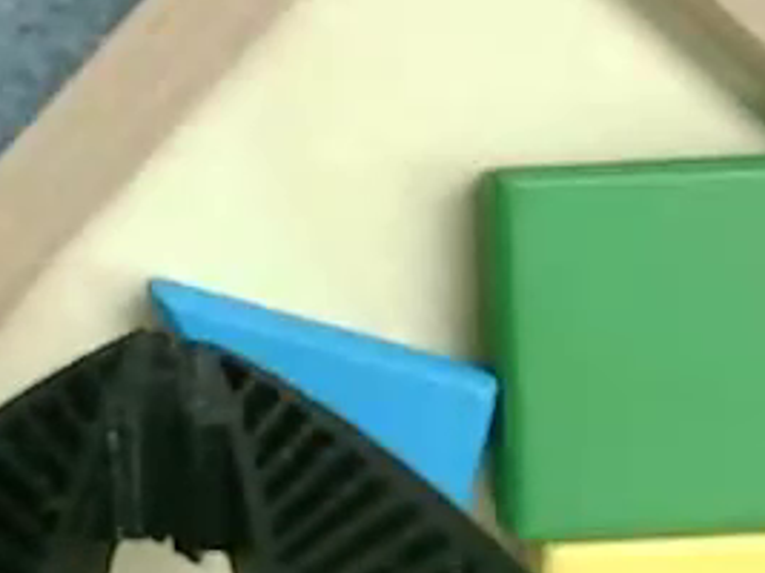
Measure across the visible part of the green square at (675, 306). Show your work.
True size ≈ 3.4 cm
Edges: (667, 165), (688, 531)
Size in the image = √((688 - 667)² + (531 - 165)²) = 367 px
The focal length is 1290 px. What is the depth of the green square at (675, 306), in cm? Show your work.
Distance from the camera = focal length · true size / size in the image = 1290 · 3.4 / 367 = 12.0 cm
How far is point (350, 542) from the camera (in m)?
0.09
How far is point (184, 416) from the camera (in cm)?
10.9
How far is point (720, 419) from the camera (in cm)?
12.2
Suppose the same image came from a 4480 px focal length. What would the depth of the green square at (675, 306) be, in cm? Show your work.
Distance from the camera = focal length · true size / size in the image = 4480 · 3.4 / 367 = 41.5 cm
